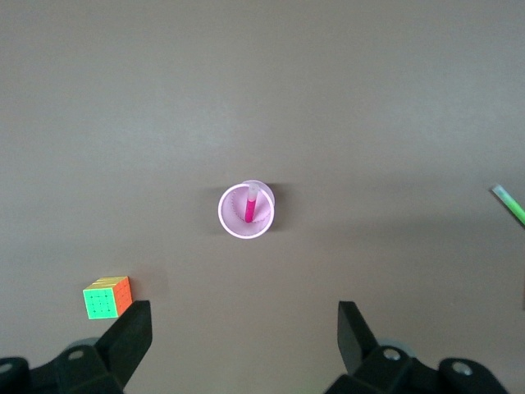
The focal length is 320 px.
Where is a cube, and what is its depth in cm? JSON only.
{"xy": [107, 296], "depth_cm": 59.7}
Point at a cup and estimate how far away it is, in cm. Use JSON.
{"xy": [246, 210], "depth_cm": 56.7}
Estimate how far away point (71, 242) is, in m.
0.643
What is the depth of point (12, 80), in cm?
60.1
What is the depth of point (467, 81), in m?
0.546
